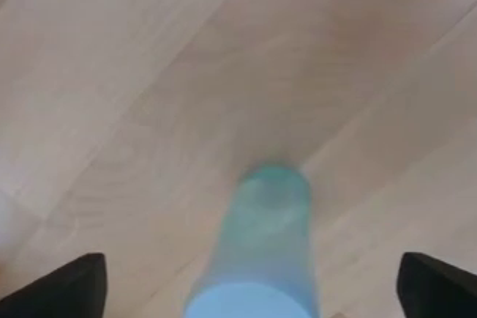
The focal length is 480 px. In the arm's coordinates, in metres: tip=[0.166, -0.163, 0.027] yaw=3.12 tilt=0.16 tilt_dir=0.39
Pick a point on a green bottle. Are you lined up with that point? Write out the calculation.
Green bottle: pixel (259, 279)
Spot straight below the gripper: (245, 277)
Error right in the picture ≈ 0.004 m
Error up in the picture ≈ 0.013 m
Picture right, in the arm's axes = (cos(yaw), sin(yaw)) = (cos(3.12), sin(3.12)) = (-1.000, 0.022)
Picture up, in the arm's axes = (-sin(yaw), cos(yaw)) = (-0.022, -1.000)
Move = error right × picture right + error up × picture up = 0.004 × (-1.000, 0.022) + 0.013 × (-0.022, -1.000) = (-0.004, -0.013) m
Target = tip + move = (0.166, -0.163) + (-0.004, -0.013) = (0.162, -0.176) m
Length of the move = √((-0.004)² + (-0.013)²) = 0.014 m
Lined up (within 0.02 m)? 0.014 < 0.02, so yes
